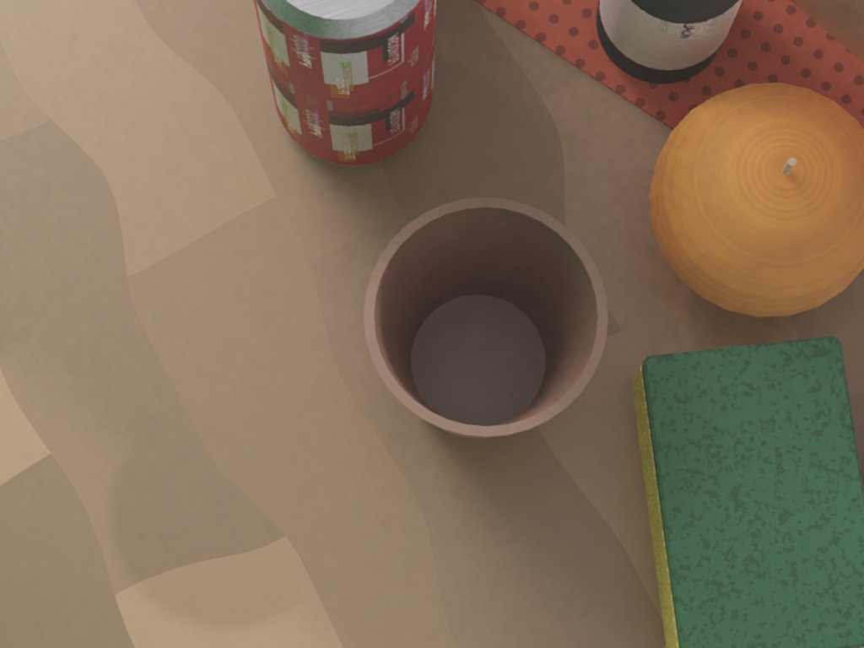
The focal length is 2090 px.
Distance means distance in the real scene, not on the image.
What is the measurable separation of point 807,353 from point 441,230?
121 mm

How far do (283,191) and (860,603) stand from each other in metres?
0.229

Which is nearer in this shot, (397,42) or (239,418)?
(397,42)

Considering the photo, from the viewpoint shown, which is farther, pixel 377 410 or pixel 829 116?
pixel 377 410

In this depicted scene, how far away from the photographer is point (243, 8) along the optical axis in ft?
2.320

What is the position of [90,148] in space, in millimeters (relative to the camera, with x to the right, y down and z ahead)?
(-114, -58, 697)

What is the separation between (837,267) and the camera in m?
0.636

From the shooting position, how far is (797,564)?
0.635 m

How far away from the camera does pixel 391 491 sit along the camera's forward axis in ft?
2.214

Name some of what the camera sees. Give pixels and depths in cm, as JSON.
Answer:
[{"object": "cup", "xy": [485, 317], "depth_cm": 68.3}]

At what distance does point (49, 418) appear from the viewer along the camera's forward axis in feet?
2.226

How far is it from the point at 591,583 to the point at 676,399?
0.227 ft

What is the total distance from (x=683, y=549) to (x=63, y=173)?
239 millimetres

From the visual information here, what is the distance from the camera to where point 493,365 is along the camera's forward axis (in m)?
0.679

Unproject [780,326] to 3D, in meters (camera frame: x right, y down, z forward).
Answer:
(0.114, 0.001, 0.687)

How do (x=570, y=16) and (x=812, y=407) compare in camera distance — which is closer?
(x=812, y=407)

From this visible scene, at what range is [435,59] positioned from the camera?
70.4 centimetres

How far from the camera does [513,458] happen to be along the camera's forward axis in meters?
0.677
